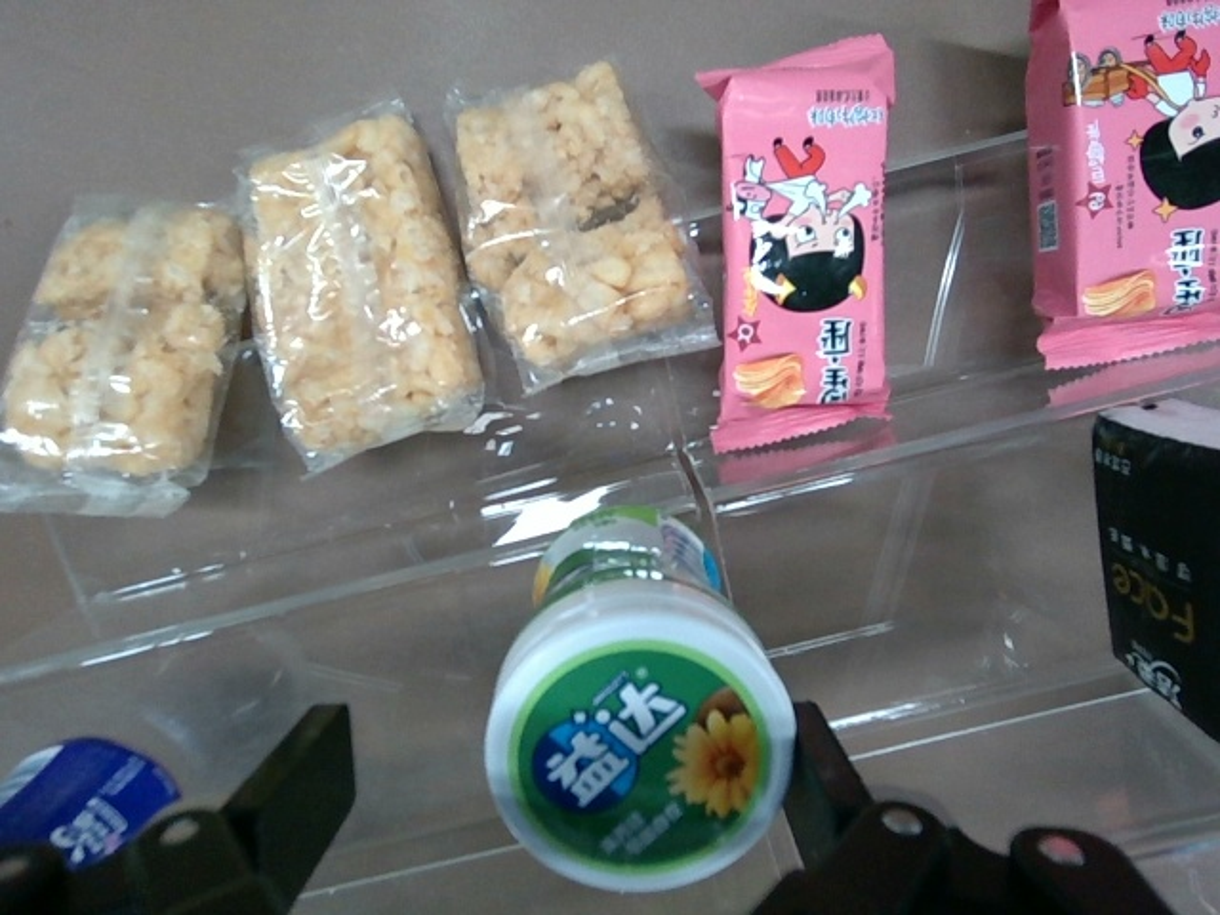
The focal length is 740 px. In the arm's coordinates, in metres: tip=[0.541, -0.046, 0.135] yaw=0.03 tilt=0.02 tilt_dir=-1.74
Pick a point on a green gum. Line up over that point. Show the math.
Green gum: pixel (641, 729)
Where the gripper would land: (572, 710)
Offset right in the image ≈ 0.013 m
Offset up in the image ≈ 0.011 m (as if seen from straight overhead; perspective puts the point's pixel below the landing spot)
Image right, in the arm's axes = (cos(yaw), sin(yaw)) = (cos(0.03), sin(0.03)) = (1.000, 0.030)
Image up, in the arm's axes = (-sin(yaw), cos(yaw)) = (-0.030, 1.000)
Move = offset right * image right + offset up * image up = 0.013 * (1.000, 0.030) + 0.011 * (-0.030, 1.000) = (0.013, 0.011) m
Target = tip + move = (0.541, -0.046) + (0.013, 0.011) = (0.554, -0.035) m
Distance to move = sqrt(0.013^2 + 0.011^2) = 0.017 m
Lined up to begin with (within 0.02 m)? 0.017 < 0.02, so yes
